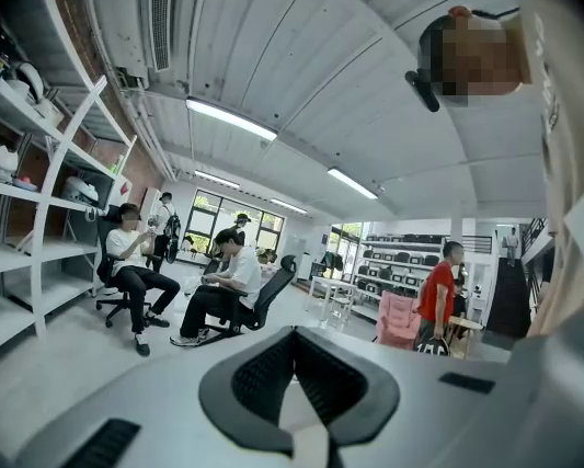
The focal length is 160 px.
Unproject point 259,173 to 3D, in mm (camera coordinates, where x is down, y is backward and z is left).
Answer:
(-1535, -4061, 830)

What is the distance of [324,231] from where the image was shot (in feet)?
17.24

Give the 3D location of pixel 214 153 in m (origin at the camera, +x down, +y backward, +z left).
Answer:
(-1.868, -3.459, 1.785)

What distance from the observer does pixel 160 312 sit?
1.39 meters

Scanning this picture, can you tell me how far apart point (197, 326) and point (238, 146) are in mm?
3156

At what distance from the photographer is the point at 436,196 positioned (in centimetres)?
274.5

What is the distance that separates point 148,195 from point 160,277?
3.47 metres

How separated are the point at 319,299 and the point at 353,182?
3.27 metres

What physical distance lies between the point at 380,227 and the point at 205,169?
5.47 metres

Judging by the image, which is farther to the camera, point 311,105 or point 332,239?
point 332,239

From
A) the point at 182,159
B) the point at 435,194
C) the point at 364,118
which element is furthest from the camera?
the point at 182,159

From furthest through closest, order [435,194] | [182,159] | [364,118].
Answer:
1. [182,159]
2. [435,194]
3. [364,118]

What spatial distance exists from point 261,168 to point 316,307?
354.8 cm

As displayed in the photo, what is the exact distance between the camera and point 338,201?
450.7 cm

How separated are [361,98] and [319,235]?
4.03 meters

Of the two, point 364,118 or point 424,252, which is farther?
point 424,252

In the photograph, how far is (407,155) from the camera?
210.9cm

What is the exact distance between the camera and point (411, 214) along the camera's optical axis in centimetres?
360.3

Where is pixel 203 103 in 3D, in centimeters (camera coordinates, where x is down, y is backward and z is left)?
(-155.3, -155.2, 103.6)

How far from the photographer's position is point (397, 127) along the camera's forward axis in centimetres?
172.3

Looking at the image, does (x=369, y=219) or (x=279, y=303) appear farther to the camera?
(x=369, y=219)

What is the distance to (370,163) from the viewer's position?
103.91 inches

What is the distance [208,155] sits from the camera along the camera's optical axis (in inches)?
139.69
